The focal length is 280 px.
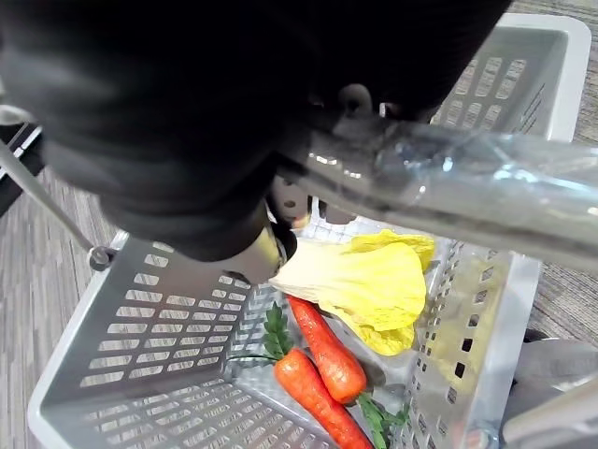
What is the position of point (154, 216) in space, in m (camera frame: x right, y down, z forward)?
(-0.029, -0.004, 0.060)

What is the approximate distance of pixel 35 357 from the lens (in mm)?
824

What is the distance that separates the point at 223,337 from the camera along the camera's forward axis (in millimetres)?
365

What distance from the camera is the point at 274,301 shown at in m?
0.413

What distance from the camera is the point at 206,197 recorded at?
0.057 m

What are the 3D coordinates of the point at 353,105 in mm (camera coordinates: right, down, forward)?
(15, -31, 68)

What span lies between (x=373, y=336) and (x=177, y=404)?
0.675ft

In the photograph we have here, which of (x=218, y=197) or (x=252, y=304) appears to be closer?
(x=218, y=197)

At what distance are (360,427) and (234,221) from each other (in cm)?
34.8

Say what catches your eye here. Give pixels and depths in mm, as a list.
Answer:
- carrots [322, 350]: 334 mm

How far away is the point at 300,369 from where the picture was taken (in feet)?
1.119

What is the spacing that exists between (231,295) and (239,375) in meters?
0.104

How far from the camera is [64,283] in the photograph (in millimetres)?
916

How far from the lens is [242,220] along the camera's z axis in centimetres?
6.8

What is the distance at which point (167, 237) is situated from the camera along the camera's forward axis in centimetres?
6.5

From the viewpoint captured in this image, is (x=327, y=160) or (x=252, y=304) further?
(x=252, y=304)

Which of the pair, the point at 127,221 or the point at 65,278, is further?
the point at 65,278

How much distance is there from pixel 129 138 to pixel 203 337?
33.0cm
